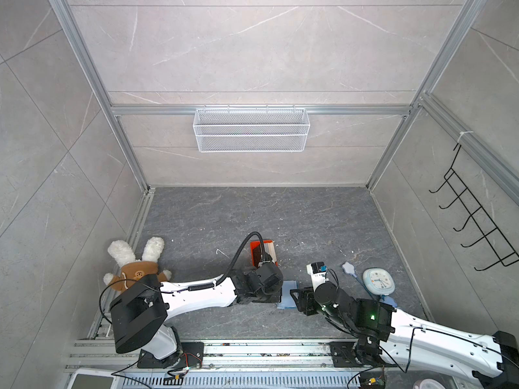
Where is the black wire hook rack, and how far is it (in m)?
(491, 231), 0.638 m
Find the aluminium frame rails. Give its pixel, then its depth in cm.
(468, 139), 69.2 cm
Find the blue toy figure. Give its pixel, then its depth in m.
(348, 268), 0.931 m
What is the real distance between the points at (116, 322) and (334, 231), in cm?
89.1
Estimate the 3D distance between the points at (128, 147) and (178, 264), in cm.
56.5
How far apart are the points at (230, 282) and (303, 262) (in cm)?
47.3
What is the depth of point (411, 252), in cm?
99.6
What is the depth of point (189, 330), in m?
0.802
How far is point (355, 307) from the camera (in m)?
0.581
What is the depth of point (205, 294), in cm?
51.0
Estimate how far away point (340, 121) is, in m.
0.995
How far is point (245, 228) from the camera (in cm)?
106.6
